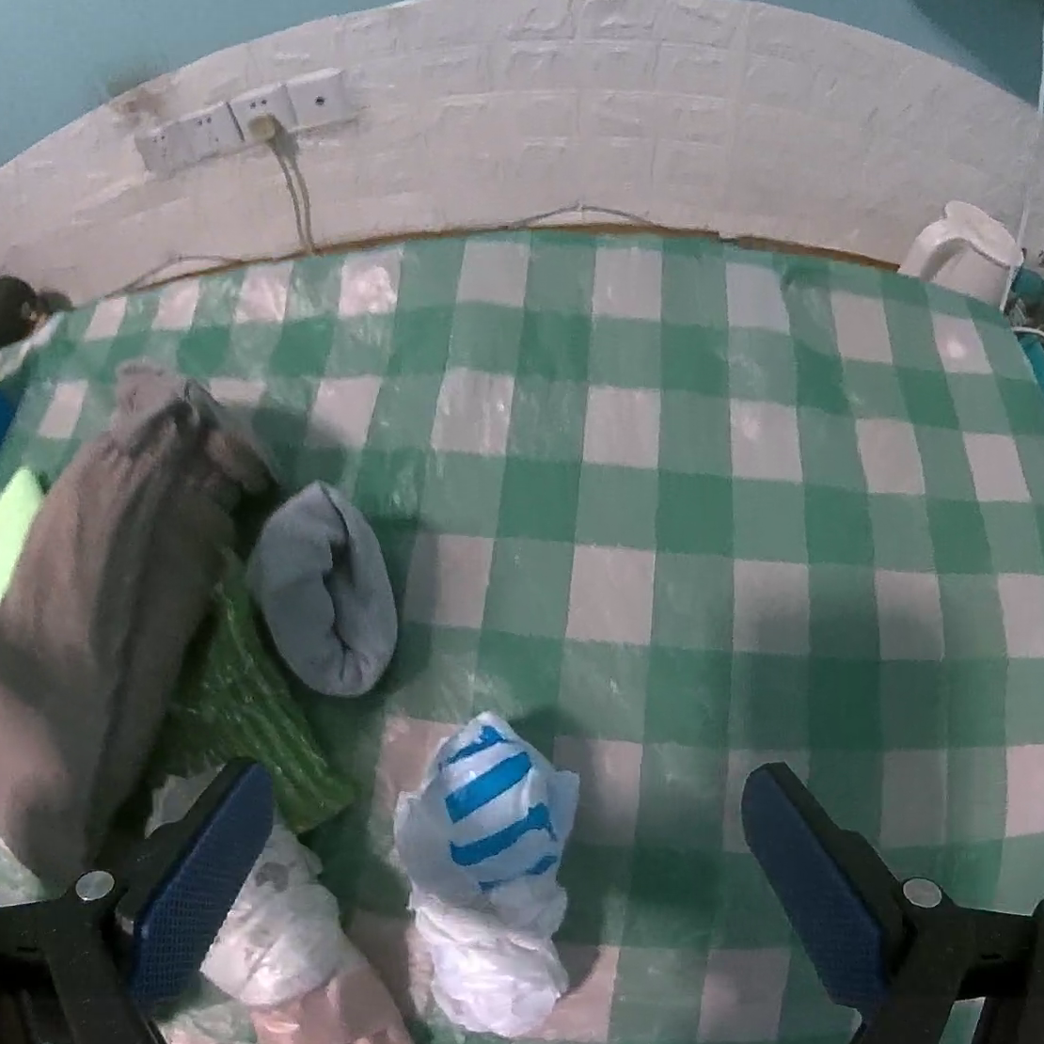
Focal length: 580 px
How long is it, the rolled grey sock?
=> 6.6 cm
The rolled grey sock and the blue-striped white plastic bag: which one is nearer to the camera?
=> the blue-striped white plastic bag
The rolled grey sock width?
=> 4.3 cm
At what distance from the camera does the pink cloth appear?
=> 12.8 cm
